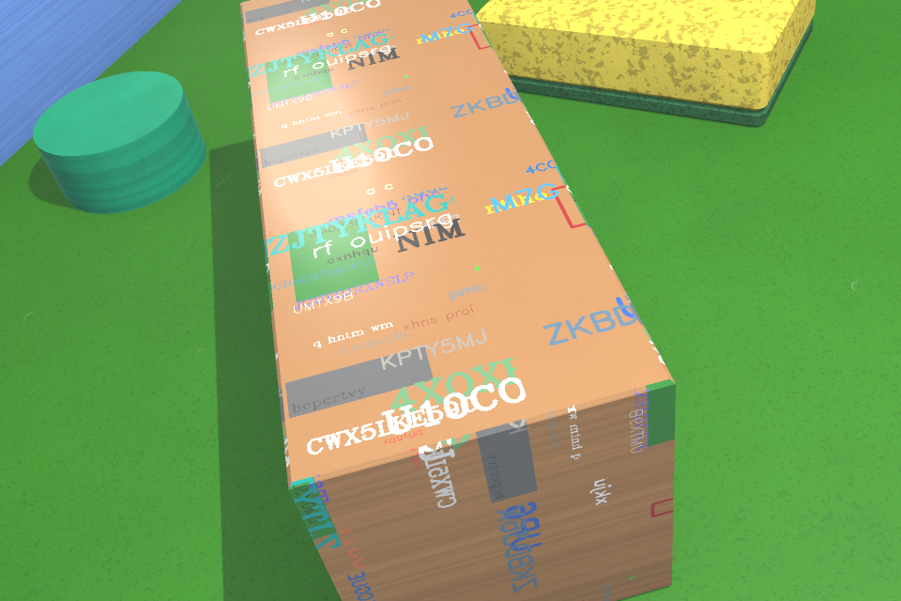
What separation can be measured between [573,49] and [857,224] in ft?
0.396

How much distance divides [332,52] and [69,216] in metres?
0.148

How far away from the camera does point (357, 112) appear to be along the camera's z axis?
23.8cm

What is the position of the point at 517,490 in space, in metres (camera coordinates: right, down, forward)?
(0.012, 0.035, 0.169)

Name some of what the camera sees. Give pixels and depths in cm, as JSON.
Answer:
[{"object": "sponge", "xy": [653, 52], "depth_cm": 32.4}]

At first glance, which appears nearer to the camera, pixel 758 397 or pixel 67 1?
pixel 758 397

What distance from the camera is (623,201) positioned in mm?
307

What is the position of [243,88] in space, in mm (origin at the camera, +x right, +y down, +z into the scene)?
(-92, -94, 404)

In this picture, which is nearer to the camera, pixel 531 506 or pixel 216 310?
pixel 531 506

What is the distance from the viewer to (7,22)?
0.383m

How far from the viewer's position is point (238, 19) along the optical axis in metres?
0.457

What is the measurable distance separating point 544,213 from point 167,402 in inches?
5.45

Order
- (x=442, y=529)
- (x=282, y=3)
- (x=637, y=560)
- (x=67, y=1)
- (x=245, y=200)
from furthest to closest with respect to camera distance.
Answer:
(x=67, y=1) → (x=245, y=200) → (x=282, y=3) → (x=637, y=560) → (x=442, y=529)

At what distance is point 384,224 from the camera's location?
0.202m

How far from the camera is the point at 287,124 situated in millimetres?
240

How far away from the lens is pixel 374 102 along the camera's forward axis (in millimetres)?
241

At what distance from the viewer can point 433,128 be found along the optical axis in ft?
0.746

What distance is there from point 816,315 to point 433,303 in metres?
0.131
